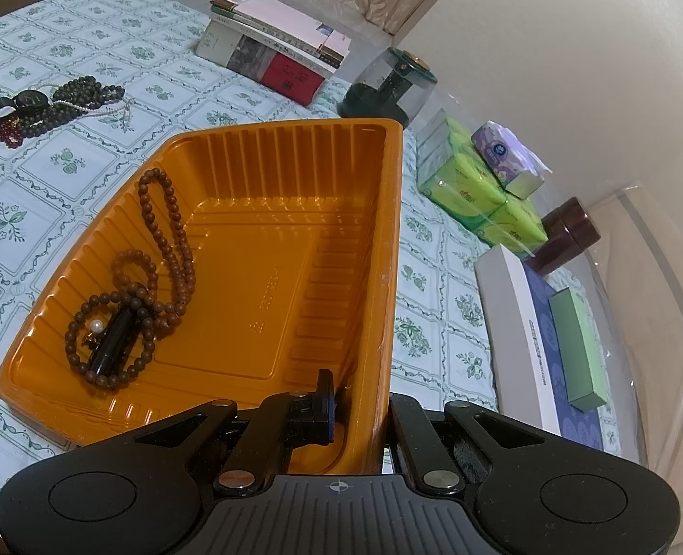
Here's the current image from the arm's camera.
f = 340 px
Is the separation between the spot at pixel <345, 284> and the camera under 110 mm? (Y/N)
N
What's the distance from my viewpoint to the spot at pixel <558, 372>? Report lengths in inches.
16.2 in
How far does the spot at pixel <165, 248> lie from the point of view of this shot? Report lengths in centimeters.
24.8 cm
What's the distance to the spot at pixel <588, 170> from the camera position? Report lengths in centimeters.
128.8 cm
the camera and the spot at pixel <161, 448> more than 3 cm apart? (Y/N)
Y
